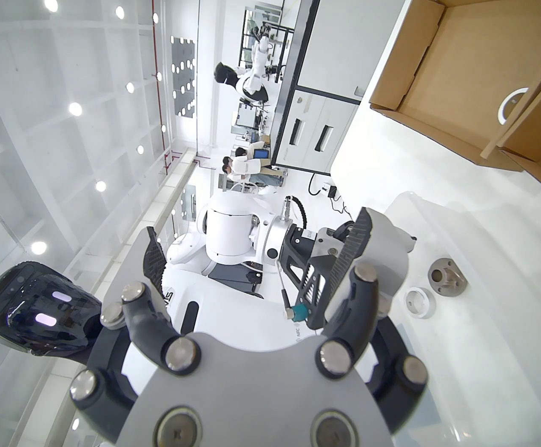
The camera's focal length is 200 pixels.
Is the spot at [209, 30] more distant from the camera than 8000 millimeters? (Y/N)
N.
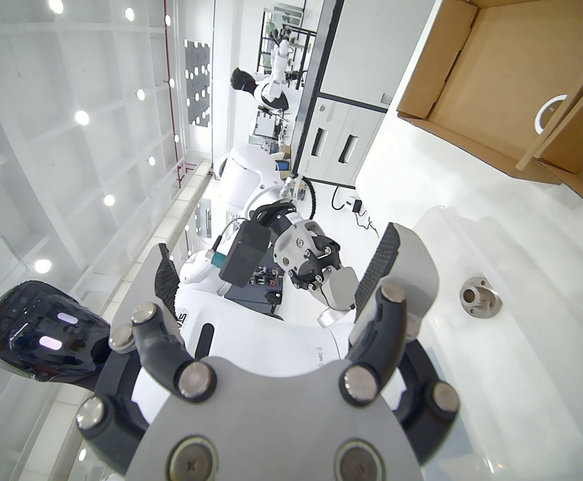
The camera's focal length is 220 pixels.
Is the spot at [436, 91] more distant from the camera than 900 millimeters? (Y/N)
N.
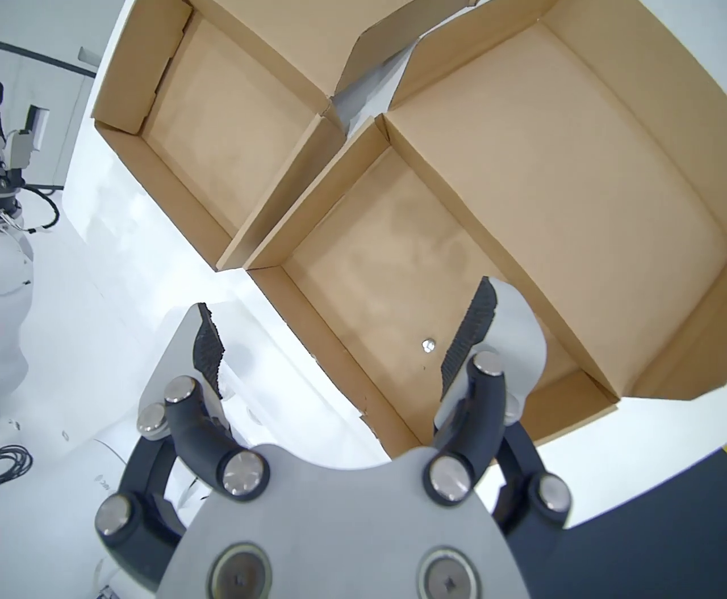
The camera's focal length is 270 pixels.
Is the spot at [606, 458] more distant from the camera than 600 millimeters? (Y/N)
N.
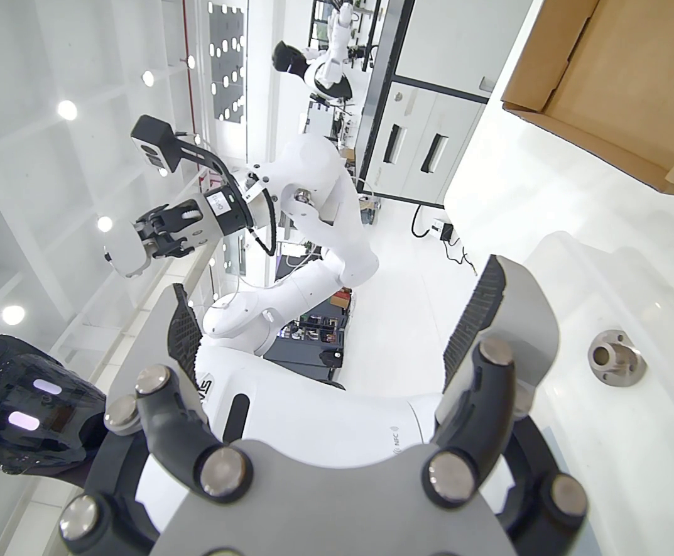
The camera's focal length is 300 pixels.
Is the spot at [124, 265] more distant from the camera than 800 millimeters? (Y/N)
N.
